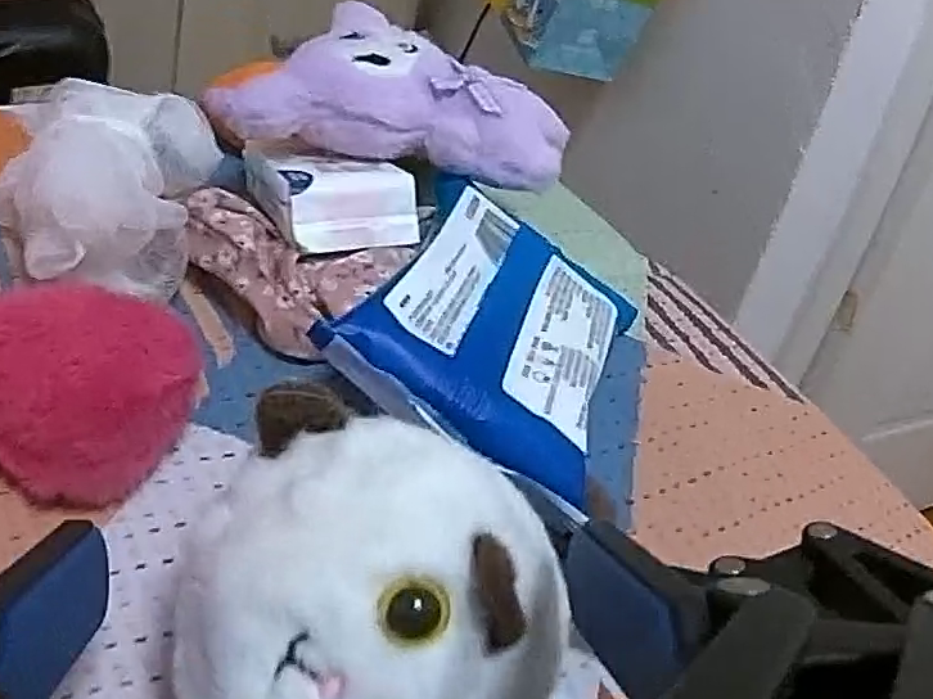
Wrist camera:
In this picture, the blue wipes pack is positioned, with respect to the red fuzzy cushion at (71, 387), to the right.
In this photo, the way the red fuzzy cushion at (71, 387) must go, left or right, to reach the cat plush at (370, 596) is right.
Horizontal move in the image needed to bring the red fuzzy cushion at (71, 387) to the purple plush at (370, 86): right.
